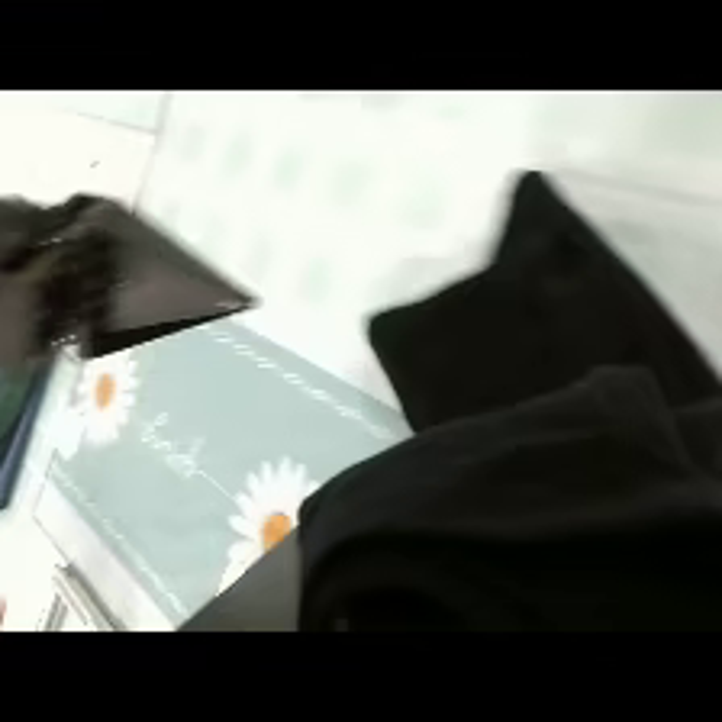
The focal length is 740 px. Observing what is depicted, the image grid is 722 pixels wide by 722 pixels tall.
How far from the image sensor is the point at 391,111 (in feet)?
1.812

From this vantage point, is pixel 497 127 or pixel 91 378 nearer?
pixel 497 127

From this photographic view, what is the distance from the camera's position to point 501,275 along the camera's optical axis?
45.8cm

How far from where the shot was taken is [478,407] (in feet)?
1.495

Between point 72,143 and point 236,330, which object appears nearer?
point 236,330

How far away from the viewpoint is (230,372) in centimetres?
64.9

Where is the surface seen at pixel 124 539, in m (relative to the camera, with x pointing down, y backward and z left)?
(0.138, -0.732, 0.188)

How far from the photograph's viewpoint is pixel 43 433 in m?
0.894

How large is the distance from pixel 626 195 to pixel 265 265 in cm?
30.9

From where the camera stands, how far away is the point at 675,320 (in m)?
0.382

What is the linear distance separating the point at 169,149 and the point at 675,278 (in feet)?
1.808

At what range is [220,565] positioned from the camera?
2.031 ft

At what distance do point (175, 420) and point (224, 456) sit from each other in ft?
0.282

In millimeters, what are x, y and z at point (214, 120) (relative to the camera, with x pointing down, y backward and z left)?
(-274, -721, 97)

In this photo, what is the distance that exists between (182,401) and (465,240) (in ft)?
1.060

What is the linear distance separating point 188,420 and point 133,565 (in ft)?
0.511

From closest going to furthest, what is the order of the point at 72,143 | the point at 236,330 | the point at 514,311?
the point at 514,311 < the point at 236,330 < the point at 72,143

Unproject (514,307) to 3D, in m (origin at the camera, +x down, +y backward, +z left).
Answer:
(-0.057, -0.450, -0.122)

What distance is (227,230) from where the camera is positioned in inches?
26.86

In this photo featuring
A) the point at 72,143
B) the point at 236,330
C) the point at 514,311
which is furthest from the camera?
the point at 72,143

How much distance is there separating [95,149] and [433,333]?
59.6cm

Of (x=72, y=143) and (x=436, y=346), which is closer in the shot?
(x=436, y=346)

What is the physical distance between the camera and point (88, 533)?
78.4cm
